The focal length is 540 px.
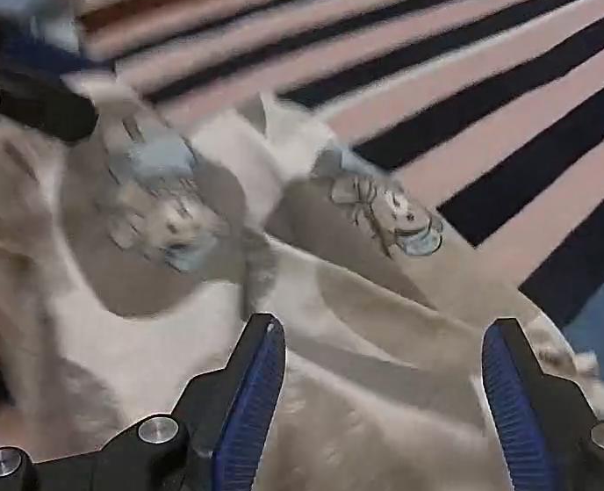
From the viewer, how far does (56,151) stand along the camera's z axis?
0.685ft

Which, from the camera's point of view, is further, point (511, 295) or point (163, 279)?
point (511, 295)

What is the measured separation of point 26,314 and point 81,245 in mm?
34

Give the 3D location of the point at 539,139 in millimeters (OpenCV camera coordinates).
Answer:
(152, -67, 318)

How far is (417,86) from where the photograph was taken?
35.8 cm

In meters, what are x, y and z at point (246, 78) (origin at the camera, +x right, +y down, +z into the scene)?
(-0.041, -0.115, 0.363)

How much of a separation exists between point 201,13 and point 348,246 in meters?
0.321

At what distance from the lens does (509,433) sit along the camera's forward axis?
93mm

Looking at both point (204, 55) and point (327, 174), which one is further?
point (204, 55)

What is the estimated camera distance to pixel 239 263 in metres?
0.189

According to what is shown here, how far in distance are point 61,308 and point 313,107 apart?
0.217 m

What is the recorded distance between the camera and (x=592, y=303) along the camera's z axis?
0.235 meters

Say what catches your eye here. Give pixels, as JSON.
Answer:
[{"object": "pants", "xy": [304, 472]}]

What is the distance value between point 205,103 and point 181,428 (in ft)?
0.967

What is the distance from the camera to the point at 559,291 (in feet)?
0.794

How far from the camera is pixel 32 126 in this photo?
0.566 feet

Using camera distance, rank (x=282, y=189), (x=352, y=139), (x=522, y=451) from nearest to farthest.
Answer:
(x=522, y=451) < (x=282, y=189) < (x=352, y=139)

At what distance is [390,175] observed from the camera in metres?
0.298
